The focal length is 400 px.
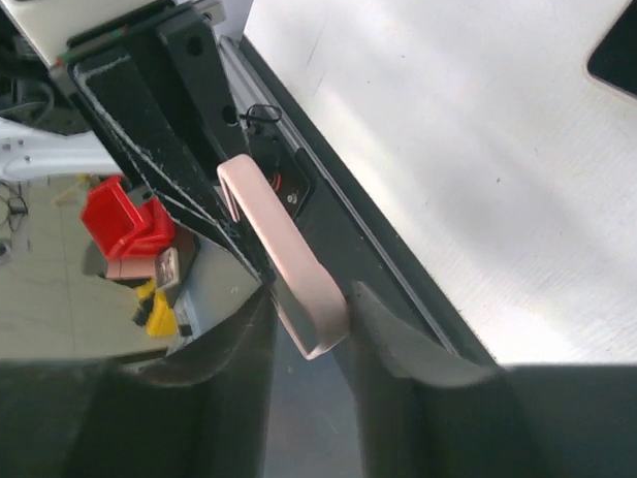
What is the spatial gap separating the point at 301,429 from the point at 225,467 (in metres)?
0.47

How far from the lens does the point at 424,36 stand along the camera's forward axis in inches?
14.27

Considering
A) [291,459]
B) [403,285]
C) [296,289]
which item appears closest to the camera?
[296,289]

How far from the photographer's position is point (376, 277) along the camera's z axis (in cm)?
41.1

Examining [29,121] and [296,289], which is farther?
[29,121]

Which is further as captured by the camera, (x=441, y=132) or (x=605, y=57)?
(x=441, y=132)

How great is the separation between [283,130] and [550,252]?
0.38 meters

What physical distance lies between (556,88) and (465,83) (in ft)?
0.24

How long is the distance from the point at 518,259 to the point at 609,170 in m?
0.08

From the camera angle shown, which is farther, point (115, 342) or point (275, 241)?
point (115, 342)

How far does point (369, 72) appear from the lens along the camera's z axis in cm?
42.0

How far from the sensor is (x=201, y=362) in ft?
0.25

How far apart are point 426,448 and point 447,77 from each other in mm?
339

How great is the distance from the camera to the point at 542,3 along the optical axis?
281mm

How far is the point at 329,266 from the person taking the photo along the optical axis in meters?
0.47

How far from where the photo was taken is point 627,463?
0.097ft

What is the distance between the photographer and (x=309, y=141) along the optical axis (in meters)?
0.51

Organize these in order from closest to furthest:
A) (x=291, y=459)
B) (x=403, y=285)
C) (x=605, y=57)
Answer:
(x=605, y=57), (x=403, y=285), (x=291, y=459)

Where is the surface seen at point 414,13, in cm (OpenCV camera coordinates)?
(8.9, -20.8, 37.1)

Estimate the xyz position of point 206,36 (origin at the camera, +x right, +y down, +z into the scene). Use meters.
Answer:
(-0.048, -0.086, 0.170)

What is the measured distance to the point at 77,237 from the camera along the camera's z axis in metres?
2.87

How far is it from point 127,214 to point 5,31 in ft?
2.18

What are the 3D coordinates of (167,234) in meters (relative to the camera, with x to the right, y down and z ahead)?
(-0.314, -0.009, 0.834)
